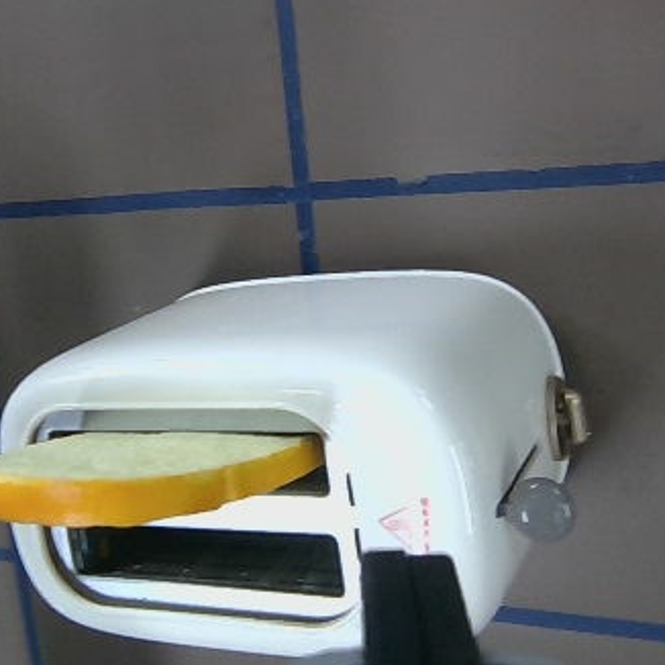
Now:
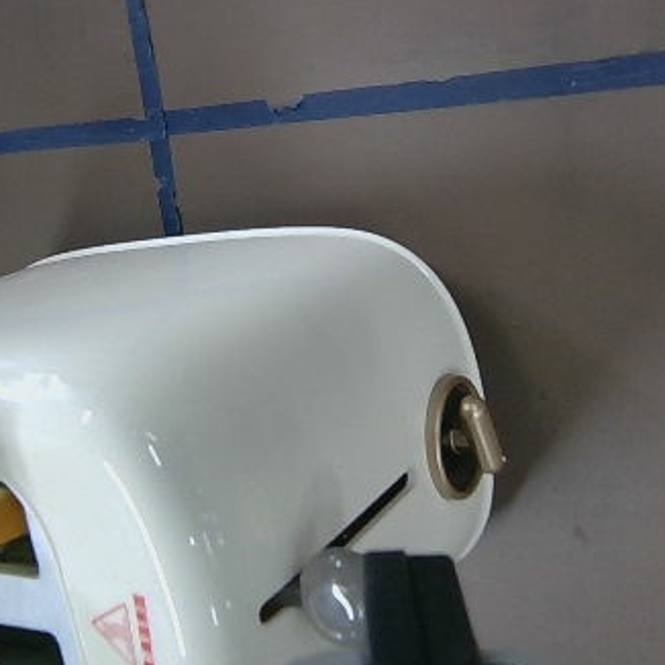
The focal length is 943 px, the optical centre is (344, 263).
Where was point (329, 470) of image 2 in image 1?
[507, 426]
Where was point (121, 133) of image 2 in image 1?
[271, 197]
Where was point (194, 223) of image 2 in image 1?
[330, 265]
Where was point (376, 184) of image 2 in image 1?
[480, 240]
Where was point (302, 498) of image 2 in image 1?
[499, 442]
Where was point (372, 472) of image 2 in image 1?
[524, 437]
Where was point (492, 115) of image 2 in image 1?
[571, 195]
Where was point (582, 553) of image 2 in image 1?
[622, 504]
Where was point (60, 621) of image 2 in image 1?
[341, 525]
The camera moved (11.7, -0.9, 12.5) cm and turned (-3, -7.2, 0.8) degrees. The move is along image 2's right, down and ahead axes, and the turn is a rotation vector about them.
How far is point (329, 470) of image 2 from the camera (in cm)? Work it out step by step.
Match in image 1: (507, 426)
Lens distortion: small
Without the rotation = (507, 426) rotated by (3, 7.2, -0.8) degrees = (633, 376)
Shift in x = 633 - 329 = 304 px
Pixels from centre = 633 - 344 = 289 px
Depth = (focal length × move right - pixels from centre × move ahead) / shift = (943 × 11.7 - 289 × 12.5) / 304 = (11033.1 - 3612.5) / 304 = 7420.6 / 304 = 24.4 cm
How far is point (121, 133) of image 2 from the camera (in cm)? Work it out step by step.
Match in image 1: (271, 197)
Lens distortion: small
Without the rotation = (271, 197) rotated by (3, 7.2, -0.8) degrees = (388, 147)
Shift in x = 388 - 121 = 267 px
Pixels from centre = 388 - 344 = 44 px
Depth = (focal length × move right - pixels from centre × move ahead) / shift = (943 × 11.7 - 44 × 12.5) / 267 = (11033.1 - 550) / 267 = 10483.1 / 267 = 39.3 cm
